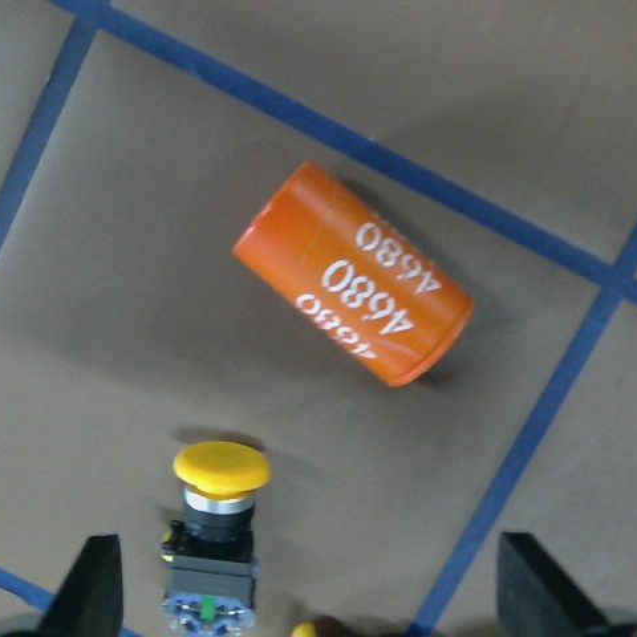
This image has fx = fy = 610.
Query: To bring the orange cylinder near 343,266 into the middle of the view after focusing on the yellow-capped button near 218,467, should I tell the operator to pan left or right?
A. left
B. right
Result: B.
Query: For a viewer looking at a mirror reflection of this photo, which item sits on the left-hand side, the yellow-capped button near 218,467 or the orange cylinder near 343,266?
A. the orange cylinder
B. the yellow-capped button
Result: A.
